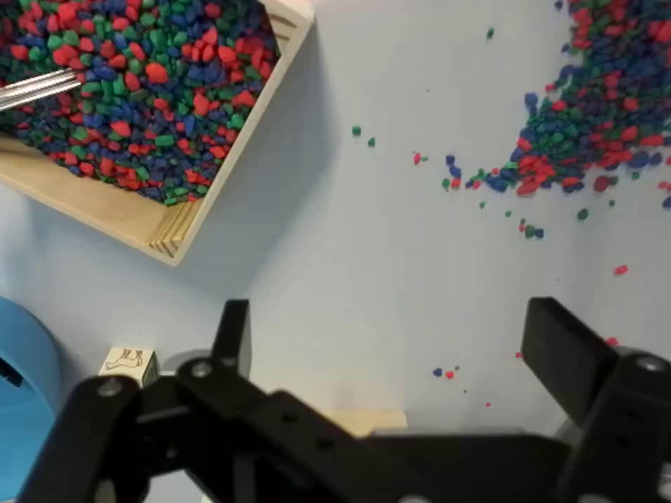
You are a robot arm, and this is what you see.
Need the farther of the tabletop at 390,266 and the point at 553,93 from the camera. The tabletop at 390,266 sits farther back.
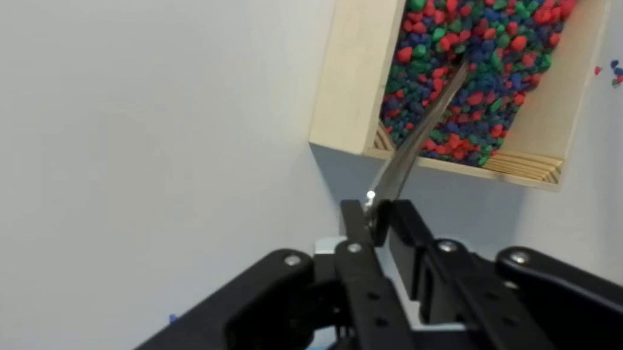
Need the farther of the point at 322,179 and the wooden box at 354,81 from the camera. The point at 322,179 sits farther back.
